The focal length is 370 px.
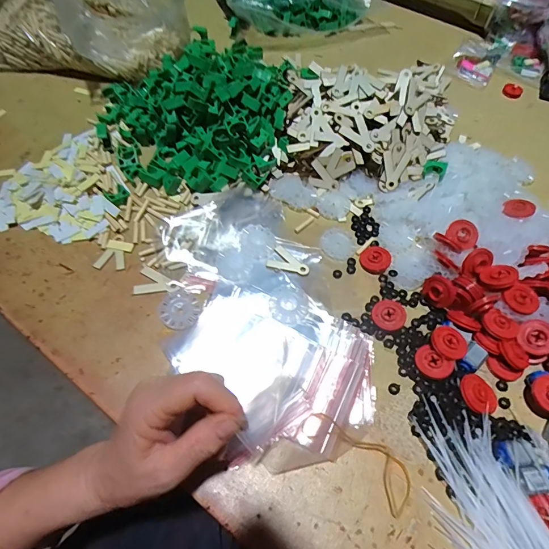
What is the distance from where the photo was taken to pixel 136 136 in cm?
46.5

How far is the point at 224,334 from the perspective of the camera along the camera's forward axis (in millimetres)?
342

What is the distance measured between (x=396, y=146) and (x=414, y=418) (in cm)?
29.7

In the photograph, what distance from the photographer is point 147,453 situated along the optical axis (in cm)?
23.6

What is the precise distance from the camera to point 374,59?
0.603m

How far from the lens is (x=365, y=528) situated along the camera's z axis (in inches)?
10.96

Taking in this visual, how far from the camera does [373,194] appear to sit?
44.3 cm

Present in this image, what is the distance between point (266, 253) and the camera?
39.6 centimetres

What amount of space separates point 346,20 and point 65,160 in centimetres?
51.2

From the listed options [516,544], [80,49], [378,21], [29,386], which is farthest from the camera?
[29,386]

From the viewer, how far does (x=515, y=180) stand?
0.452 metres

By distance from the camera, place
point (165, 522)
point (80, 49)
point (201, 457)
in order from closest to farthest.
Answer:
1. point (201, 457)
2. point (165, 522)
3. point (80, 49)

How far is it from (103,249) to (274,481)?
0.938 ft

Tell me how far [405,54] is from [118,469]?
69.6cm

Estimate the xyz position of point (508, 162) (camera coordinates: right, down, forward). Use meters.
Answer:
(0.303, -0.145, 0.474)

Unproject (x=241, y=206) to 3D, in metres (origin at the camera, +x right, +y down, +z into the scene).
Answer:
(-0.038, -0.078, 0.418)

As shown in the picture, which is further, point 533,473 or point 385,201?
point 385,201

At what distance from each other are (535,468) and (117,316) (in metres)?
0.386

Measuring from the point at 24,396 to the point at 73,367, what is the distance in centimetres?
82.8

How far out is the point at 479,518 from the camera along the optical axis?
0.279m

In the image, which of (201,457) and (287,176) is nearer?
(201,457)

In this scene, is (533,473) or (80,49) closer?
(533,473)

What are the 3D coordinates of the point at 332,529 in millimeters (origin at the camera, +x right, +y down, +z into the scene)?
(44, 193, 277)
